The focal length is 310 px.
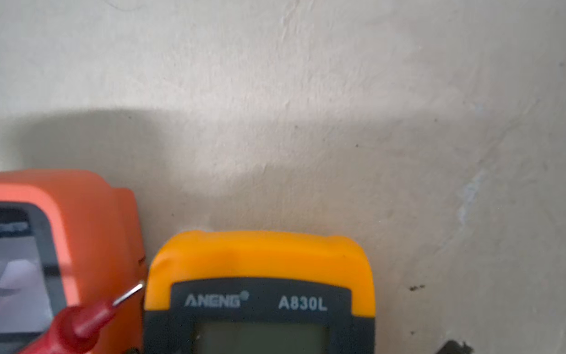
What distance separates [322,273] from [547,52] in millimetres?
104

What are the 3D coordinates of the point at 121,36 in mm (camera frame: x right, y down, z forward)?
(-67, -55, 135)

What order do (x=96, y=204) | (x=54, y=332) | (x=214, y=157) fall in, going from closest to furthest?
(x=54, y=332) → (x=96, y=204) → (x=214, y=157)

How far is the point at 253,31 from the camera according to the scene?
12.3cm

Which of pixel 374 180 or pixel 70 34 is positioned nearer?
pixel 374 180

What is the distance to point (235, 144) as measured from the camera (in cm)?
12.6

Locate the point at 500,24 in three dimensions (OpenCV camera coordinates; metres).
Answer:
(0.076, -0.049, 0.107)

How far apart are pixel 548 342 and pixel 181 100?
0.164 m

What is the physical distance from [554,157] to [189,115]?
0.136 metres

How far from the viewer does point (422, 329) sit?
0.375ft

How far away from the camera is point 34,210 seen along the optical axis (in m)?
0.093

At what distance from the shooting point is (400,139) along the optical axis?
0.114 metres

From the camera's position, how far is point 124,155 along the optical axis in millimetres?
136

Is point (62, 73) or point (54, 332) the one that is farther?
point (62, 73)

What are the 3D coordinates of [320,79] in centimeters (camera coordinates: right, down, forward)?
(1.5, -3.4, 11.9)

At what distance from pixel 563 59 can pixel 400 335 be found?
108mm

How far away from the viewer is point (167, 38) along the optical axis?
0.428ft

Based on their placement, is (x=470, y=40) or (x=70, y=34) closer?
(x=470, y=40)

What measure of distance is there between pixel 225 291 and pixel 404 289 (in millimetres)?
69

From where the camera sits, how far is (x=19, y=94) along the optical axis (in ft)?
0.480

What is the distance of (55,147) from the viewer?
143mm

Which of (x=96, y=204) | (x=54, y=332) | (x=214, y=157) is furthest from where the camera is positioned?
(x=214, y=157)

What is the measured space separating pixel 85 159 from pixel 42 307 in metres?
0.064
